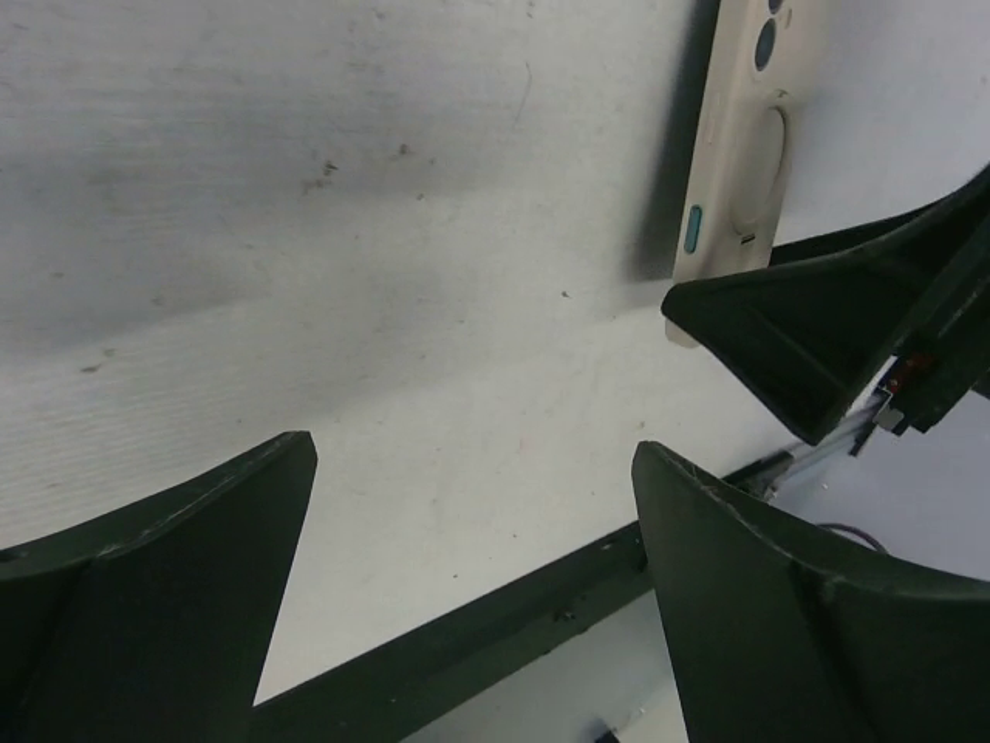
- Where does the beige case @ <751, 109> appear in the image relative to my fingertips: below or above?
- The beige case @ <751, 109> appears above the fingertips in the image.
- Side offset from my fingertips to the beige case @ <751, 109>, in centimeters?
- I'd say 10.4 cm right.
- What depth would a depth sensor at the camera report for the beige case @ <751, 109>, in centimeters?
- I'd estimate 23.6 cm.
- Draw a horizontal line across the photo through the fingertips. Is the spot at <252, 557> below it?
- Yes.
